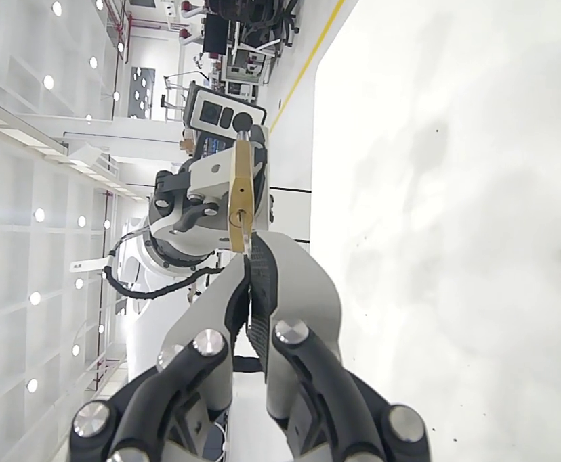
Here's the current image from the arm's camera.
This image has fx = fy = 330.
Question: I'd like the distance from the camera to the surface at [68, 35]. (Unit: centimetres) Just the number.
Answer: 463.1

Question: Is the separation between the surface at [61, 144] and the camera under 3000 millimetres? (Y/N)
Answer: N

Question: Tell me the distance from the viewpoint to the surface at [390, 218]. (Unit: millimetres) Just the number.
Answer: 379

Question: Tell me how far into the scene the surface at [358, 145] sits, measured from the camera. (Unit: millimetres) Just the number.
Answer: 467

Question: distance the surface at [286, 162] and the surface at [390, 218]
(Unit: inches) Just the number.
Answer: 150.8

